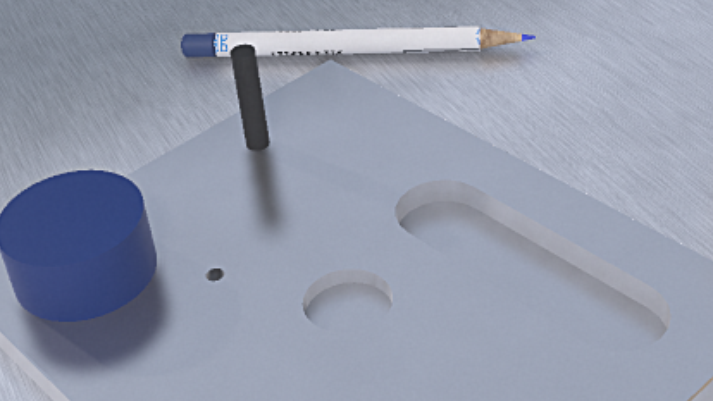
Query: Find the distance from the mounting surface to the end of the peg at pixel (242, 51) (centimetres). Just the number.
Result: 3.6
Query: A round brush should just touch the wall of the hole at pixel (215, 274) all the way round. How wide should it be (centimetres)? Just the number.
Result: 0.5
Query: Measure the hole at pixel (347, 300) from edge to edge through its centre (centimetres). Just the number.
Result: 2.5
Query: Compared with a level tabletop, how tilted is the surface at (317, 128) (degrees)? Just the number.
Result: 0
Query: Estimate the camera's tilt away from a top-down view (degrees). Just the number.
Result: 51
